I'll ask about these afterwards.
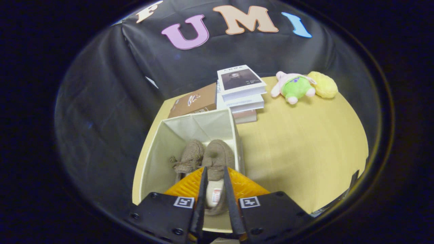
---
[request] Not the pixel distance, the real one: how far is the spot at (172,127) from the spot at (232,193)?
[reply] 26.5 cm
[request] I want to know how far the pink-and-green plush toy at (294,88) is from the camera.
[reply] 33.6 cm
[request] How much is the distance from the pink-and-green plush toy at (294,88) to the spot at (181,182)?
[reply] 47.1 cm
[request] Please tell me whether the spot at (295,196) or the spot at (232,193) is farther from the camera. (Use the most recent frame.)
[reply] the spot at (295,196)
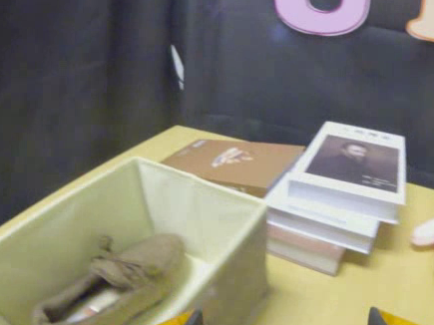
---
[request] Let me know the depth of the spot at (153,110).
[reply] 101.6 cm
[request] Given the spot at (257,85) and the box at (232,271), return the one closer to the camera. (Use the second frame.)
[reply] the box at (232,271)
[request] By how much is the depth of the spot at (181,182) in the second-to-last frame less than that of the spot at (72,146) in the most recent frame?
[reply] 71.2 cm
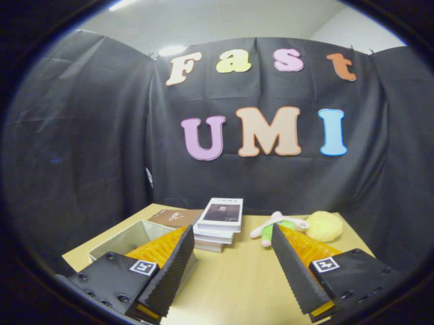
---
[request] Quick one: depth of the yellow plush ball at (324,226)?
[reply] 44.5 cm
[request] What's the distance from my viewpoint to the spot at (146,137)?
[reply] 110.2 cm
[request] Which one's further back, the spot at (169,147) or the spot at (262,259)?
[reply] the spot at (169,147)
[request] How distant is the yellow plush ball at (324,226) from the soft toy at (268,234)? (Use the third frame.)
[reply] 22.4 cm
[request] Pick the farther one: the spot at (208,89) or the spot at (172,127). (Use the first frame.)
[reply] the spot at (208,89)
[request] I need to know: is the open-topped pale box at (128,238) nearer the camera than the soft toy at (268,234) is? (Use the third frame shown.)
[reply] yes
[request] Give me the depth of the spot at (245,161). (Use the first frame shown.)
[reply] 31.5 cm
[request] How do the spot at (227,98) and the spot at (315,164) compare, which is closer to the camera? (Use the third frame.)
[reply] the spot at (315,164)
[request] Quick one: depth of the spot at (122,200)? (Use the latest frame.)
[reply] 86.3 cm
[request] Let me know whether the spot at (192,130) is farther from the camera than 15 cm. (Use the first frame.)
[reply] yes
